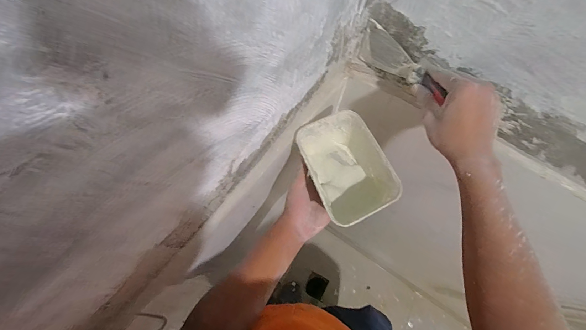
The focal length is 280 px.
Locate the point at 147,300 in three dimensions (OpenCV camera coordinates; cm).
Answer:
(-19.4, 18.1, 38.1)

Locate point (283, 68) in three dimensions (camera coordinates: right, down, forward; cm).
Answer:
(-1.0, -10.6, 31.2)

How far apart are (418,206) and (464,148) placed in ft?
3.901

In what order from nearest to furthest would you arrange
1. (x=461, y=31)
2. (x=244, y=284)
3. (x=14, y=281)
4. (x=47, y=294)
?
(x=14, y=281) < (x=47, y=294) < (x=461, y=31) < (x=244, y=284)

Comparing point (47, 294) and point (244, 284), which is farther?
point (244, 284)

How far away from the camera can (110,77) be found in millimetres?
148

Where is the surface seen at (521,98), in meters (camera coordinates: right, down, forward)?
(0.315, -0.092, 0.392)

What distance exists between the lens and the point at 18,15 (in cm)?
10.3

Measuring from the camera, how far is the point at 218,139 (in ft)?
0.934

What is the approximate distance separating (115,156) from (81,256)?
0.302 feet

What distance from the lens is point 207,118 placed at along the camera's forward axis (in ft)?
0.807

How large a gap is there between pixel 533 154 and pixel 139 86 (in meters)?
0.540

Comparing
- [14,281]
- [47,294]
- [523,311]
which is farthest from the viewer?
[523,311]

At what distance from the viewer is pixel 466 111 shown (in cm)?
34.7

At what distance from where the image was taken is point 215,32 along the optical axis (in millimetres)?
193

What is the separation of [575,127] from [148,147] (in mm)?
506

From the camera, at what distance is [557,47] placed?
1.056 ft

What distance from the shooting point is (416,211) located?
1.440 m

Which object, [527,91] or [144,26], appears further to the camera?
[527,91]

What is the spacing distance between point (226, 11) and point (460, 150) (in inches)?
12.26

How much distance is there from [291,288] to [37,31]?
4.767ft

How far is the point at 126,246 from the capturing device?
26.2cm

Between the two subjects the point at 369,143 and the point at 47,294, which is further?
the point at 369,143
